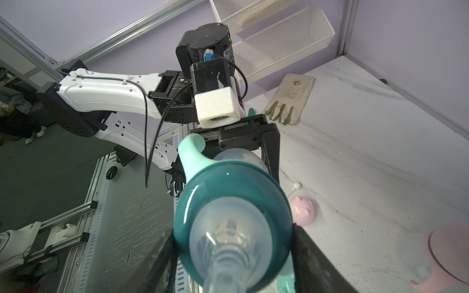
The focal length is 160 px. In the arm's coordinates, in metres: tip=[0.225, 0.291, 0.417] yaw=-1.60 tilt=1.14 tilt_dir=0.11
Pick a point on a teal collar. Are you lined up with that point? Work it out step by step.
Teal collar: at (233, 198)
Spot straight below the gripper: (232, 236)
Gap right in the image: about 0.009 m
Gap up in the image: about 0.010 m
Image right, in the arm's axes = (cos(yaw), sin(yaw)) = (cos(-1.60), sin(-1.60)) = (-0.029, -1.000)
Image up, in the arm's axes = (-sin(yaw), cos(yaw)) = (1.000, -0.029)
Move = gap right * image right + gap up * image up = 0.009 * (-0.029, -1.000) + 0.010 * (1.000, -0.029) = (0.010, -0.009) m
Goal = tip + move = (0.225, 0.291) + (0.010, -0.009) = (0.235, 0.282) m
Length of the move = sqrt(0.010^2 + (-0.009)^2) = 0.013 m
Lined up (within 0.02 m)? 0.013 < 0.02, so yes
